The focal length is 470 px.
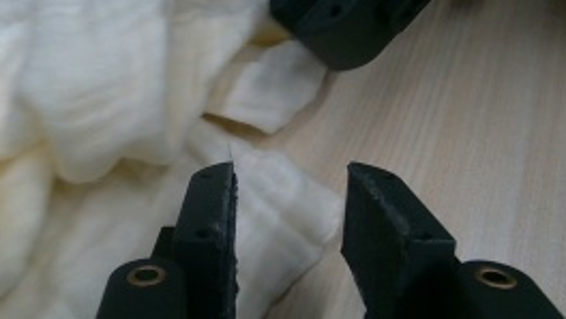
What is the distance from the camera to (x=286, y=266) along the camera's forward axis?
123 millimetres

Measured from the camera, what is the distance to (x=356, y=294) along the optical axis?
121 mm

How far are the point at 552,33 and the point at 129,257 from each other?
6.96 inches

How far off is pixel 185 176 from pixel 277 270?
0.038 m

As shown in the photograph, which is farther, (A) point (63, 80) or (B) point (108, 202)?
(B) point (108, 202)

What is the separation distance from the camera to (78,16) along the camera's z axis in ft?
0.363

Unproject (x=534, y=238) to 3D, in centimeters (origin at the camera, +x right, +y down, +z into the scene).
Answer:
(7.2, 2.3, 13.7)

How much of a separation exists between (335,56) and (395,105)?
0.142 ft

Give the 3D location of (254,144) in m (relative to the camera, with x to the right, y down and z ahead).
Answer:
(-0.009, -0.004, 0.143)

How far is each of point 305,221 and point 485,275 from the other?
0.069 m

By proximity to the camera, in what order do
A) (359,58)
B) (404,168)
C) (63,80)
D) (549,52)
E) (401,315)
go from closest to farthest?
(401,315)
(63,80)
(359,58)
(404,168)
(549,52)

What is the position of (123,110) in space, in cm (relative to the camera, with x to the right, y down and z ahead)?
(-3.7, -1.1, 10.6)

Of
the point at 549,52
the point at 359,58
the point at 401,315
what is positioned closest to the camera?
the point at 401,315

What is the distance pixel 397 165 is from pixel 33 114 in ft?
0.335

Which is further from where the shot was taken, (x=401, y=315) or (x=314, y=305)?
(x=314, y=305)

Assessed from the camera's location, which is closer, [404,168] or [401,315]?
[401,315]

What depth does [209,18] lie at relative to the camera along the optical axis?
145 millimetres

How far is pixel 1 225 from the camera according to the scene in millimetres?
106

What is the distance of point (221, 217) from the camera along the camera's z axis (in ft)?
0.258

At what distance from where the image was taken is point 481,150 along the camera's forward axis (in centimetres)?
15.3

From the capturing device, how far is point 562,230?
5.51 inches

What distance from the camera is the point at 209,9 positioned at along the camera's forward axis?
0.149 metres

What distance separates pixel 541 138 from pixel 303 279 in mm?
96
